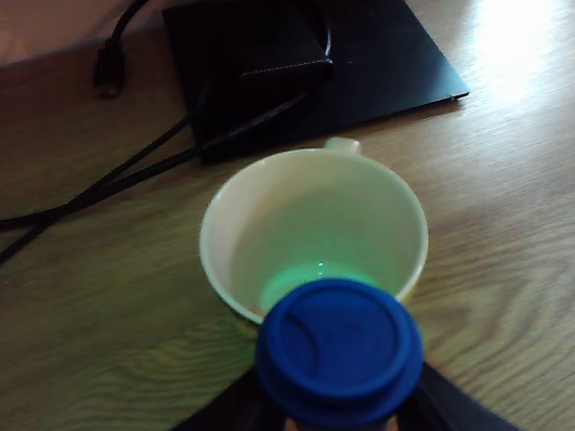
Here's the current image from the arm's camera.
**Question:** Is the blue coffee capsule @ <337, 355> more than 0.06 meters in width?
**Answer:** no

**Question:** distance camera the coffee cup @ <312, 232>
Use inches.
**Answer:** About 8.8 inches.

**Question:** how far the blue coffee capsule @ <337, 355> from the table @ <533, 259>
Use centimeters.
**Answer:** Just about 19.6 centimeters.

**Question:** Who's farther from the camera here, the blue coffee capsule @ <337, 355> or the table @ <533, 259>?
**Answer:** The table is the farther one.

